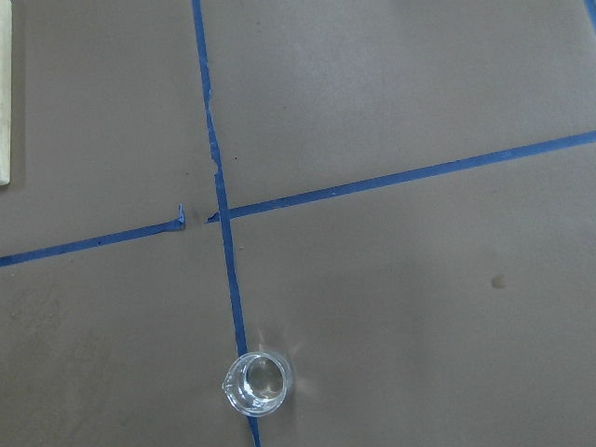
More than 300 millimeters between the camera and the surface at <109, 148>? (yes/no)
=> Yes
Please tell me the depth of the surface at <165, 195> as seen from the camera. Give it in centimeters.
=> Depth: 45.1 centimeters.
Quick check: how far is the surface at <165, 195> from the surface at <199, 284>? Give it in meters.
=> 0.102 meters or so.
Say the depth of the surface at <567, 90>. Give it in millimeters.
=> About 416 millimeters from the camera.
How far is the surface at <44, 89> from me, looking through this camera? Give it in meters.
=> About 0.497 meters from the camera.
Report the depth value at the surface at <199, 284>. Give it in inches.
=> It's 16.8 inches away.
